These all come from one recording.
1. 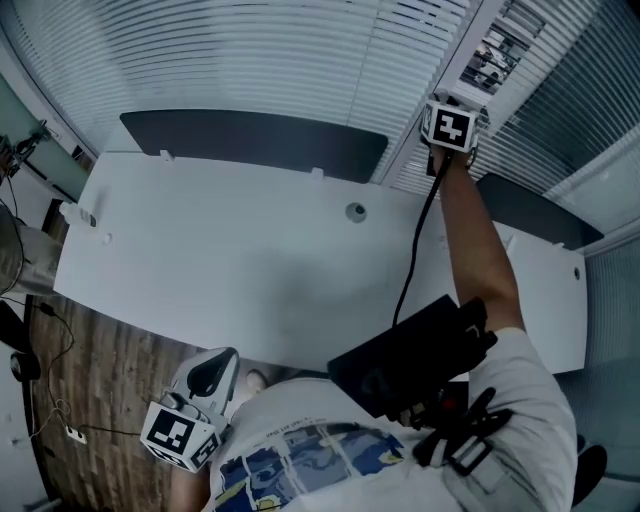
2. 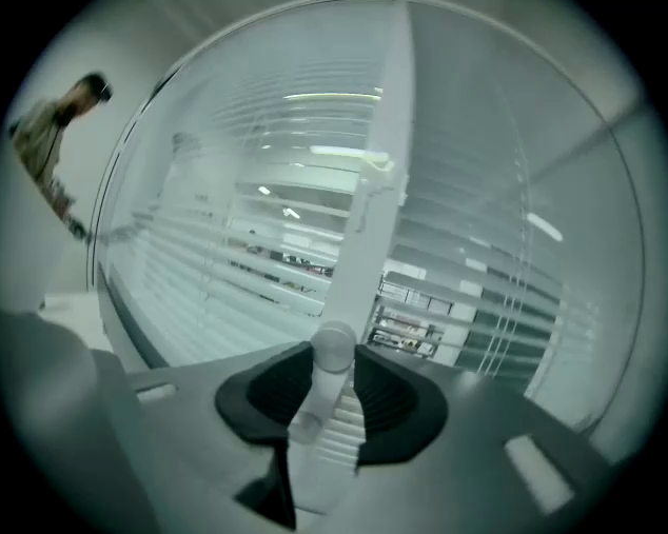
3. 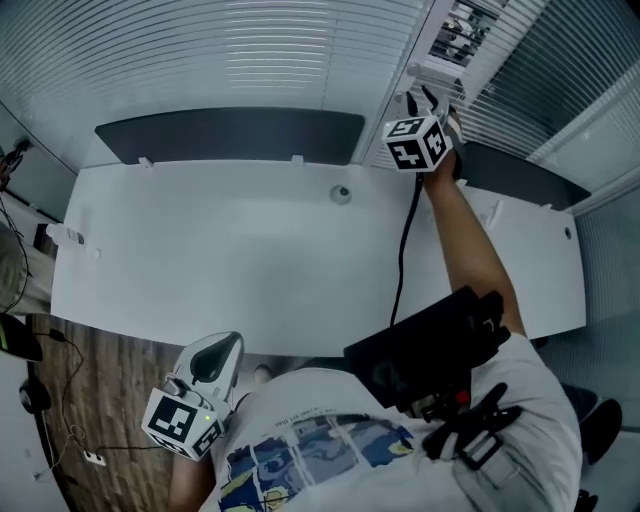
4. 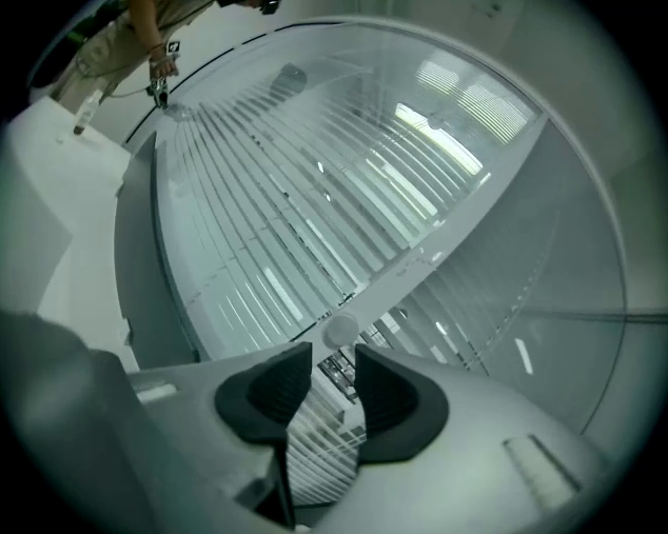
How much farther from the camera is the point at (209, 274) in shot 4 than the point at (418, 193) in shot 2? 9.1 cm
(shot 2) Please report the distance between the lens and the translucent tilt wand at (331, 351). ~10.2 cm
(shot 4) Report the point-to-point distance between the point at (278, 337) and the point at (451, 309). ~19.6 cm
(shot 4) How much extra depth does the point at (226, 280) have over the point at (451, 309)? ~3.7 cm
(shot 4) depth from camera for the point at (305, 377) ~9.1 cm
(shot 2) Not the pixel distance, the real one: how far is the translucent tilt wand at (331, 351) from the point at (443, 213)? ~12.6 cm
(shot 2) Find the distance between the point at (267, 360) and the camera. ~7.2 cm
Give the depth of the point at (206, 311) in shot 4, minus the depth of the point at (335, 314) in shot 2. 7.5 cm
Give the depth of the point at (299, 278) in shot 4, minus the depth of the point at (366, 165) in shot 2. 7.8 cm
